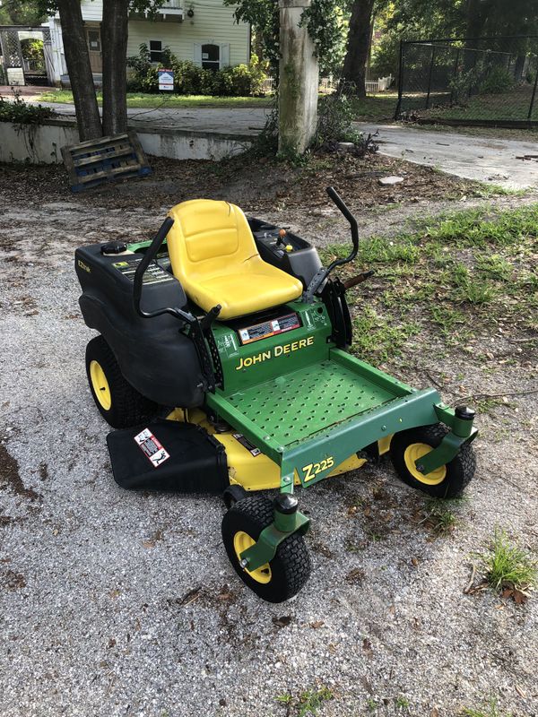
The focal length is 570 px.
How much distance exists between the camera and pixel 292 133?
8211 millimetres

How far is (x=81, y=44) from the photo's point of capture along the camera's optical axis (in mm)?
9641

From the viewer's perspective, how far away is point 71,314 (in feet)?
16.8

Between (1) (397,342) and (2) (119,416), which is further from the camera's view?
(1) (397,342)

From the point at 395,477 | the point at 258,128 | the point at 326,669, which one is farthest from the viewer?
the point at 258,128

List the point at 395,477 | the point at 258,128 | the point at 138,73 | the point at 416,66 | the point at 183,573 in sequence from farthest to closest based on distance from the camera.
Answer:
the point at 138,73
the point at 416,66
the point at 258,128
the point at 395,477
the point at 183,573

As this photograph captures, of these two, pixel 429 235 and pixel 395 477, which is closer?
pixel 395 477

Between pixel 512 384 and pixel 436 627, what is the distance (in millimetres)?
2042

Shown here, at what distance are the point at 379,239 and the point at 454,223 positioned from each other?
759 mm

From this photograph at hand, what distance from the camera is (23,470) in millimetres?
3146

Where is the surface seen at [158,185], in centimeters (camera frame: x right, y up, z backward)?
(-179, 279, -927)

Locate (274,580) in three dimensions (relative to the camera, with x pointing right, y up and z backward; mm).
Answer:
(23, -872, -2256)

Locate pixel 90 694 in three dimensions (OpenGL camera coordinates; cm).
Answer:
(-64, -119, -204)

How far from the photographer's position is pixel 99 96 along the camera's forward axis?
1955cm

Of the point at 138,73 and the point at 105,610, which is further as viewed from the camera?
the point at 138,73

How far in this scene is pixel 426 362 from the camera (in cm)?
411

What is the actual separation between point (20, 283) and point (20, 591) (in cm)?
403

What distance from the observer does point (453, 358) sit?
4121mm

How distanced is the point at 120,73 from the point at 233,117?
4.49m

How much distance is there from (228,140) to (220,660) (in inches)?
359

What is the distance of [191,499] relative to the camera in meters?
2.92

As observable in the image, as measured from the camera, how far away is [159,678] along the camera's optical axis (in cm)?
209

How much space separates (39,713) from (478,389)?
9.90 feet
